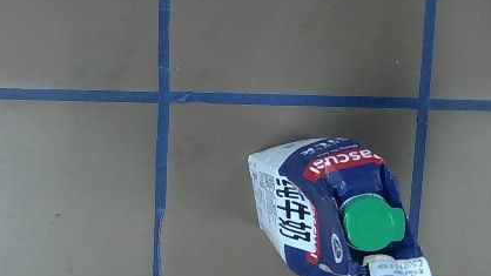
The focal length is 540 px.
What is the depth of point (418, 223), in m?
0.51
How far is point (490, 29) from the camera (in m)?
0.49
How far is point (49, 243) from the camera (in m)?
0.50
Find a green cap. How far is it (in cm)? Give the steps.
Location: (375, 223)
Opposite edges: (343, 223), (404, 223)
Apparent size = 404 − 343 = 61 px
True size ≈ 3.5 cm
Depth = focal length × true size / apparent size = 540 × 3.5 / 61 = 31.0 cm
